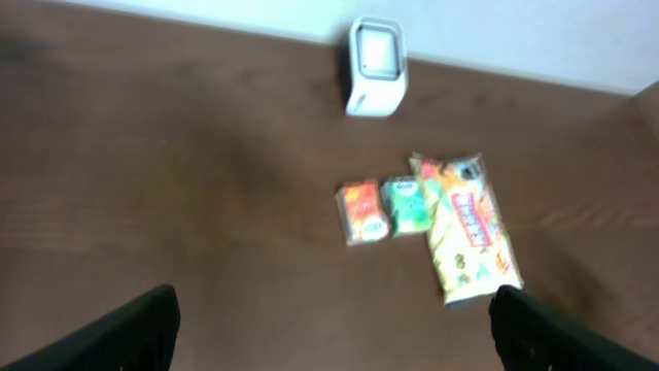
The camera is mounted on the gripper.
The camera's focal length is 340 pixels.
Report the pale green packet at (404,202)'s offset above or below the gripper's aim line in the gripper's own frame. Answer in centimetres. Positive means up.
-15.1

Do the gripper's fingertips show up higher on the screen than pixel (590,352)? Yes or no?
yes

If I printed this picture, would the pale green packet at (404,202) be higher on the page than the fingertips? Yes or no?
yes

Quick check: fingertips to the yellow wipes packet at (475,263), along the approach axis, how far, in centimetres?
28.3

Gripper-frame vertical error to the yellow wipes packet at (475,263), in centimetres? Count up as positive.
-21.6

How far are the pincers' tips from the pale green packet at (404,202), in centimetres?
37.9

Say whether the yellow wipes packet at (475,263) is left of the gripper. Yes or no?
no

